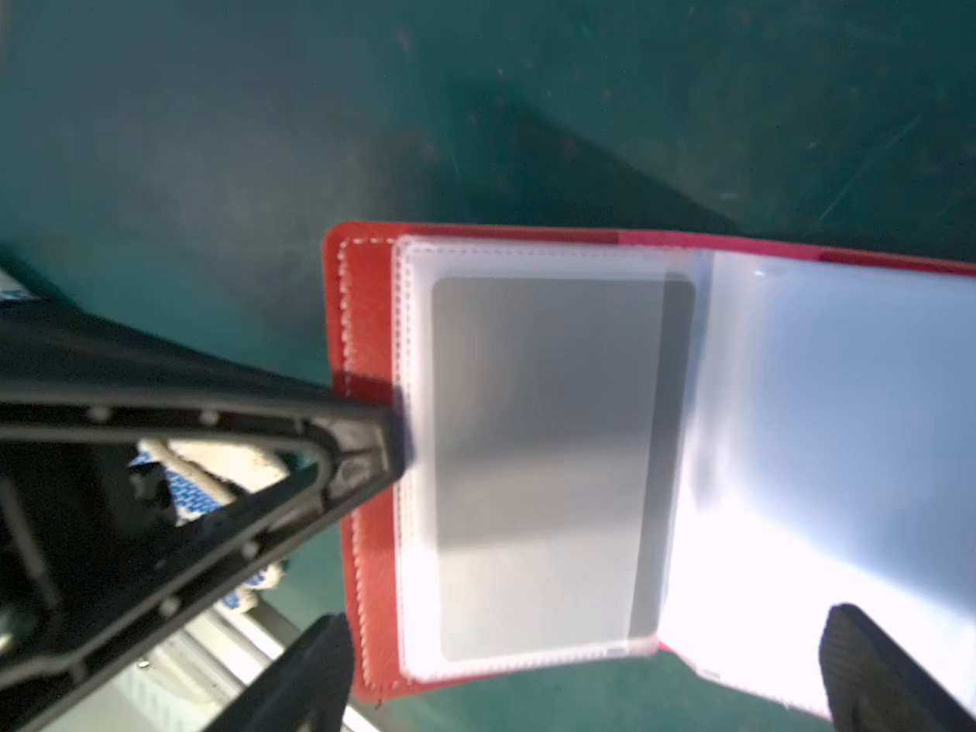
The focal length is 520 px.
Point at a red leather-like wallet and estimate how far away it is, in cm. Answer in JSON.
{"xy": [371, 558], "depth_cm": 10.8}
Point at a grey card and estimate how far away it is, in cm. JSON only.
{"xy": [549, 461], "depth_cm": 10.9}
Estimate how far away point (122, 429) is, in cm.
8.7
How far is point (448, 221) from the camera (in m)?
0.14
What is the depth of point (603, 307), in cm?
10.4
